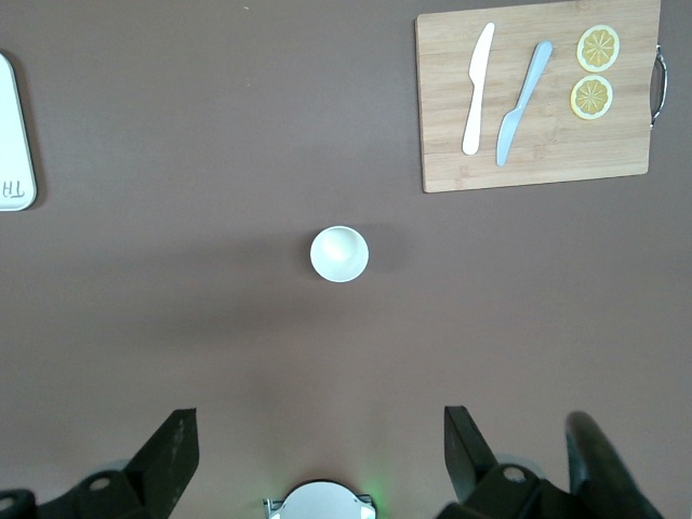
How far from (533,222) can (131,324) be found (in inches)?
25.52

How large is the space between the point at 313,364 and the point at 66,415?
0.425 meters

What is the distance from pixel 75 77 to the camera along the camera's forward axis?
58.0cm

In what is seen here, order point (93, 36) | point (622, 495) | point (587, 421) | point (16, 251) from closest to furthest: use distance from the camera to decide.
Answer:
point (622, 495)
point (587, 421)
point (93, 36)
point (16, 251)

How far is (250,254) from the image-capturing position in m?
0.640

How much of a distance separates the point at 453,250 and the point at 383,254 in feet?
0.355

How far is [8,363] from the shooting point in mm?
672

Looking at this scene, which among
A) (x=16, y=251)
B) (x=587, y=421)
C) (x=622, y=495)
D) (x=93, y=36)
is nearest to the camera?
(x=622, y=495)

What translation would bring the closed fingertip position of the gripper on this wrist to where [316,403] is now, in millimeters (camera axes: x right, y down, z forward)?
(-43, 178, 532)

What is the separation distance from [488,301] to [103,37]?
67.7 centimetres

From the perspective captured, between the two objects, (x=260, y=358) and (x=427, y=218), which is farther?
(x=260, y=358)

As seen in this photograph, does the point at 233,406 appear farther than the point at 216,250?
Yes

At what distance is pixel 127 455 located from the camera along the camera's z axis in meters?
0.712

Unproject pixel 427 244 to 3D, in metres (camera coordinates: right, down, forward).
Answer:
(0.121, -0.025, 0.642)

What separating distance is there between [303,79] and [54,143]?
0.371m

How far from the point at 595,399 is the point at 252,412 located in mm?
579

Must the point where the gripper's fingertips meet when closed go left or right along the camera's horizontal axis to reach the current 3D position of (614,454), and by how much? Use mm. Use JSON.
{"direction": "right", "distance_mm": 78}

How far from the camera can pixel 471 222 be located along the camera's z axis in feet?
2.081

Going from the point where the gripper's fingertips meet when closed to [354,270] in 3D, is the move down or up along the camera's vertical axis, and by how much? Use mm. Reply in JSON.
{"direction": "up", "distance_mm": 46}

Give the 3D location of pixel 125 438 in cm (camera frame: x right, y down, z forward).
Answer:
(-37.9, 30.2, 70.5)

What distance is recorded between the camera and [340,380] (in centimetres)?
68.7

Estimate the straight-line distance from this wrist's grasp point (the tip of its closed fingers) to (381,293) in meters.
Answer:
0.497

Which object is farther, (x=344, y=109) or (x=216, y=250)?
(x=216, y=250)

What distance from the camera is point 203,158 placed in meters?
0.607

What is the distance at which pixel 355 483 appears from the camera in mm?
731

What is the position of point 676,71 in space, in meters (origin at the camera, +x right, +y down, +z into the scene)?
(0.466, -0.270, 0.591)

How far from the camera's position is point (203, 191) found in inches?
24.33
